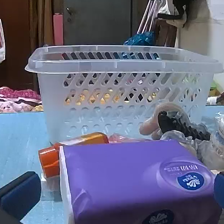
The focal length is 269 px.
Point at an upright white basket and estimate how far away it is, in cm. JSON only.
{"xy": [123, 87], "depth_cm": 36.2}
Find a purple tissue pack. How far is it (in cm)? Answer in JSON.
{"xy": [138, 185], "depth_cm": 19.3}
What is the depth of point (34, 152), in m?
0.372
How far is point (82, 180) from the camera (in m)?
0.193
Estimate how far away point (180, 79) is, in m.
0.373
